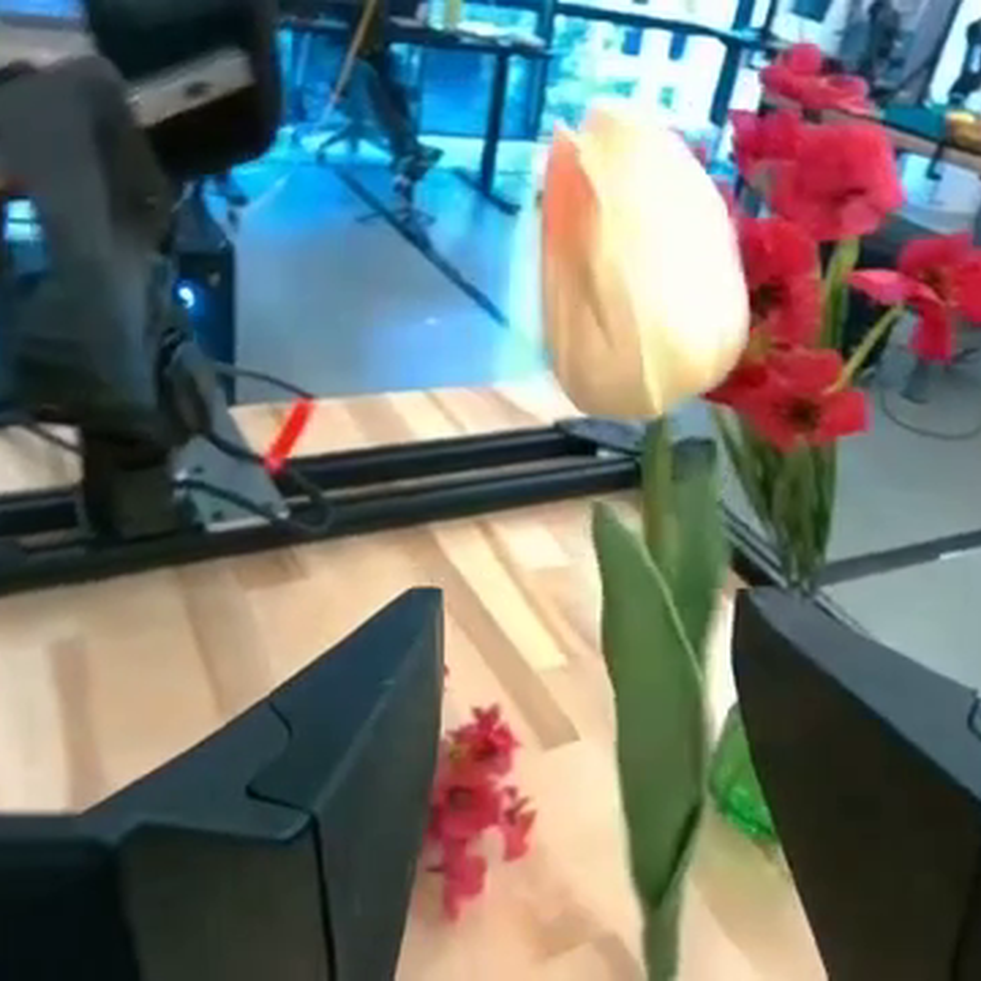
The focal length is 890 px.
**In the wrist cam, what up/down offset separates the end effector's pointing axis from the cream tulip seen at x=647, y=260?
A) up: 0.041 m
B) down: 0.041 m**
A

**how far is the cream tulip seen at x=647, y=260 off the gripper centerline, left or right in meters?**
Right: 0.006 m

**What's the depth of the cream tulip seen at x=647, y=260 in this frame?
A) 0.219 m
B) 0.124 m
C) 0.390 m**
B

